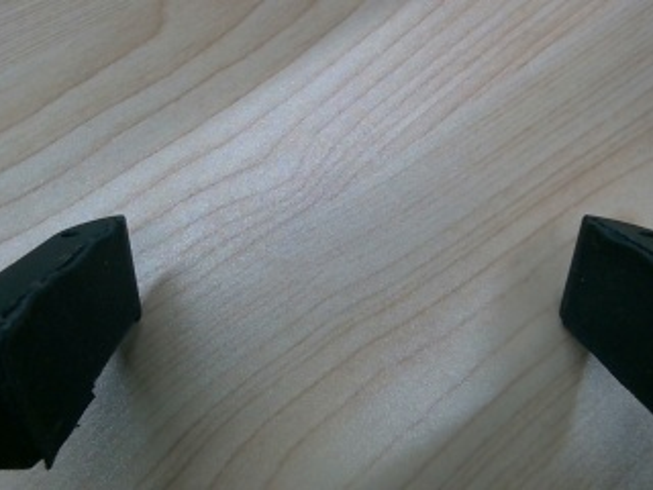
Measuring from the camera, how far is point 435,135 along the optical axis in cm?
11.4

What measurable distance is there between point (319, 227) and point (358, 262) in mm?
12

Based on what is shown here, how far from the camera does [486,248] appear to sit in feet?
0.337

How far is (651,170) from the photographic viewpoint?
0.112m

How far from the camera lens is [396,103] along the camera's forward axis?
0.118m

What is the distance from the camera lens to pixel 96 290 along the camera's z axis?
72 mm

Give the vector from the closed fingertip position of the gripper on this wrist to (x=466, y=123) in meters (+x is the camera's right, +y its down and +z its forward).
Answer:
(0.029, -0.034, 0.004)

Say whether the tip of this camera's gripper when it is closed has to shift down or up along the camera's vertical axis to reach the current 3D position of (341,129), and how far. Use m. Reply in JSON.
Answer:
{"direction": "up", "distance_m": 0.032}

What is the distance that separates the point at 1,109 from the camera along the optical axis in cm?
11.4

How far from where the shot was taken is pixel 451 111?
11.8 cm

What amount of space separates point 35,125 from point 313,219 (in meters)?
0.076

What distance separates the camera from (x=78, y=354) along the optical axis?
6.6 cm

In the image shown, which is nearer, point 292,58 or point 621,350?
point 621,350

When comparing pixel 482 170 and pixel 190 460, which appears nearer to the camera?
pixel 190 460

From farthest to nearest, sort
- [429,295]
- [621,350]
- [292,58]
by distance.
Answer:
[292,58] > [429,295] > [621,350]

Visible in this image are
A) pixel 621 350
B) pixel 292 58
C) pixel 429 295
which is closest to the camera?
pixel 621 350

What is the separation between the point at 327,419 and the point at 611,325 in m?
0.054

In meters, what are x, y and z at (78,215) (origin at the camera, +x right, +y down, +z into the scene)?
(-0.059, -0.007, 0.103)

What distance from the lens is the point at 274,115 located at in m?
0.115

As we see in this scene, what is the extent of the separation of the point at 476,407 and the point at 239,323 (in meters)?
0.051

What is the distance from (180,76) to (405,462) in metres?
0.109

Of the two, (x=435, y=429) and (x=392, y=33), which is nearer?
(x=435, y=429)

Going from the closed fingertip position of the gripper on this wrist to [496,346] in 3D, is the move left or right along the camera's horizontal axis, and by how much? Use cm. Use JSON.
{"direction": "right", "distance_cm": 2.8}

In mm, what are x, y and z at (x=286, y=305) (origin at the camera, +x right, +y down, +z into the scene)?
(-9, 13, 96)

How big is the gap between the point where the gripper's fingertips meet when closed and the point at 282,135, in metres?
0.036

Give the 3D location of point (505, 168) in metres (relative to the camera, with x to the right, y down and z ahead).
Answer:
(0.045, -0.019, 0.111)
